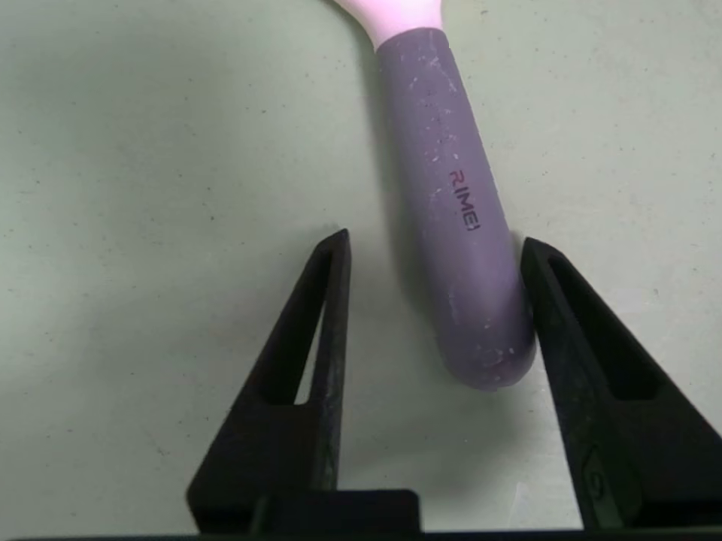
Pick the nearer of the spot at pixel (558, 29) and the spot at pixel (596, 460).
the spot at pixel (596, 460)
Please give distance of the spot at pixel (531, 489) from the spot at pixel (558, 29). (in cm)
11.2 cm
How far is the spot at pixel (552, 113) away from the spot at pixel (567, 265), in cm?
3.8 cm
Can you measure the spot at pixel (420, 223) to the spot at pixel (236, 83), in cm?
5.4 cm
Which has the lower depth value, the spot at pixel (531, 489) or the spot at pixel (567, 265)?
the spot at pixel (567, 265)
i need the depth for the spot at pixel (552, 113)
(in cm)
11.1 cm
